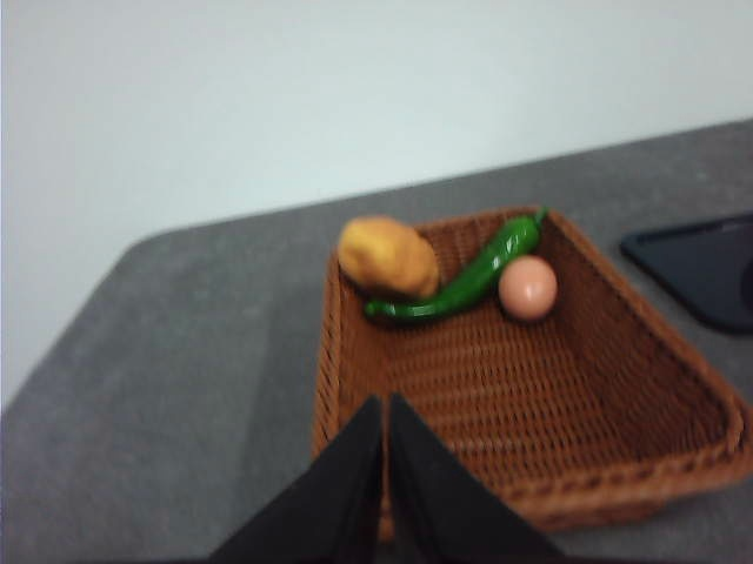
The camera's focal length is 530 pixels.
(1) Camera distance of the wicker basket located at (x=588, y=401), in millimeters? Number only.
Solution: 326
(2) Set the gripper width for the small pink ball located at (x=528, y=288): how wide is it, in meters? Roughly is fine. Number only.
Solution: 0.04
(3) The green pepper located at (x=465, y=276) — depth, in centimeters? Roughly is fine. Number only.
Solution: 42
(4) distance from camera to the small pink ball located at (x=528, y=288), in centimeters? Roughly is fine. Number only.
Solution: 38
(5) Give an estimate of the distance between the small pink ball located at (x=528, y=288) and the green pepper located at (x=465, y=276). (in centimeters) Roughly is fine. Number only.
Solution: 6
